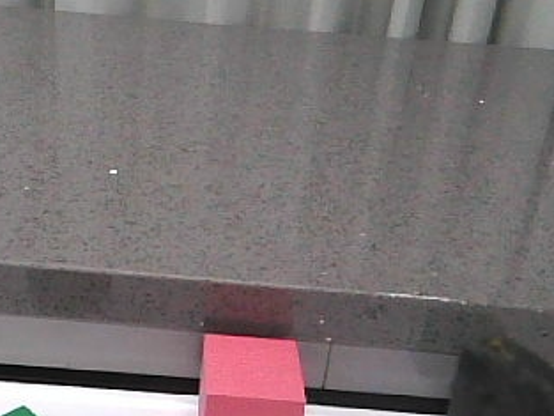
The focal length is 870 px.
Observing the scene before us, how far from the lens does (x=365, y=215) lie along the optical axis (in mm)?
668

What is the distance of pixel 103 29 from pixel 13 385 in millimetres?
573

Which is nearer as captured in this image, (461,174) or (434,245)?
(434,245)

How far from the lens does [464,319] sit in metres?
0.581

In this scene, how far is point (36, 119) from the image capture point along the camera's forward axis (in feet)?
2.489

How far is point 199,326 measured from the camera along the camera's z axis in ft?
1.882

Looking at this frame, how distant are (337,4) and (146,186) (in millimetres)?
551

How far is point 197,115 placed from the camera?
0.813m

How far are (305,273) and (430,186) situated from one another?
19.2 centimetres

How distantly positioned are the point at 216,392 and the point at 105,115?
0.357 m

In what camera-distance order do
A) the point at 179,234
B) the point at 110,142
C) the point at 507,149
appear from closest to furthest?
the point at 179,234 < the point at 110,142 < the point at 507,149

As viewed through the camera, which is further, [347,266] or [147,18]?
[147,18]

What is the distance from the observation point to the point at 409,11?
1.140 metres

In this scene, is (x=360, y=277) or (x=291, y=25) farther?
(x=291, y=25)

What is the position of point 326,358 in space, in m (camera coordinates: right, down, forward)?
(0.033, 0.102, 0.601)

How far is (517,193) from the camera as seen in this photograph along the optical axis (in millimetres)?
735

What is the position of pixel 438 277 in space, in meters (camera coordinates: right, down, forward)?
(0.105, 0.045, 0.598)

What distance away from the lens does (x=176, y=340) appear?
1.922 ft

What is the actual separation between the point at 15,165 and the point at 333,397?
0.984 feet

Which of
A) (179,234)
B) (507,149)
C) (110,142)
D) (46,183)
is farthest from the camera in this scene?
(507,149)

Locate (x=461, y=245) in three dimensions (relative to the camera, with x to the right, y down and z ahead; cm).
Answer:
(12.9, 2.6, 64.4)

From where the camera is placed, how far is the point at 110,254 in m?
0.568

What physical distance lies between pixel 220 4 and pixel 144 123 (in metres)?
0.373
